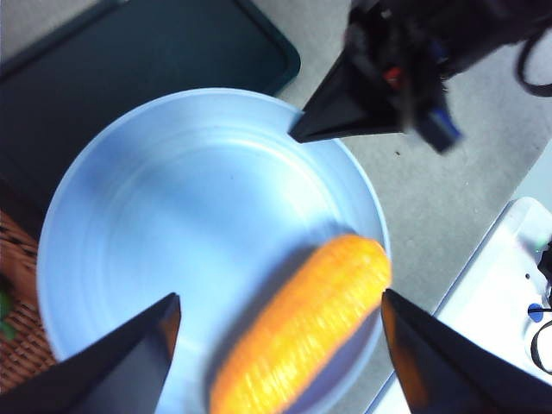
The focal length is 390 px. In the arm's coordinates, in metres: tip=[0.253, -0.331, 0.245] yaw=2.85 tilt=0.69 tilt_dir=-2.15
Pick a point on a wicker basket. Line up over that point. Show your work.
Wicker basket: at (26, 355)
Spot straight below the gripper: (237, 314)
Offset right in the image ≈ -0.140 m
Offset up in the image ≈ -0.026 m
Image right, in the arm's axes = (cos(yaw), sin(yaw)) = (cos(2.85), sin(2.85)) = (-0.958, 0.287)
Image up, in the arm's axes = (-sin(yaw), cos(yaw)) = (-0.287, -0.958)
Move = offset right * image right + offset up * image up = -0.140 * (-0.958, 0.287) + (-0.026) * (-0.287, -0.958) = (0.142, -0.015) m
New position = tip + move = (0.253, -0.331) + (0.142, -0.015) = (0.395, -0.346) m
Length of the move = sqrt(0.142^2 + (-0.015)^2) = 0.143 m
Lined up before the move (within 0.02 m)? 0.143 >= 0.02, so no
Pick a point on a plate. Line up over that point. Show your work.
Plate: at (194, 198)
Spot straight below the gripper: (237, 314)
Offset right in the image ≈ -0.030 m
Offset up in the image ≈ 0.069 m
Image right, in the arm's axes = (cos(yaw), sin(yaw)) = (cos(2.85), sin(2.85)) = (-0.958, 0.287)
Image up, in the arm's axes = (-sin(yaw), cos(yaw)) = (-0.287, -0.958)
Move = offset right * image right + offset up * image up = -0.030 * (-0.958, 0.287) + 0.069 * (-0.287, -0.958) = (0.009, -0.075) m
New position = tip + move = (0.253, -0.331) + (0.009, -0.075) = (0.262, -0.406) m
Length of the move = sqrt(0.009^2 + (-0.075)^2) = 0.076 m
Lined up before the move (within 0.02 m)? 0.076 >= 0.02, so no
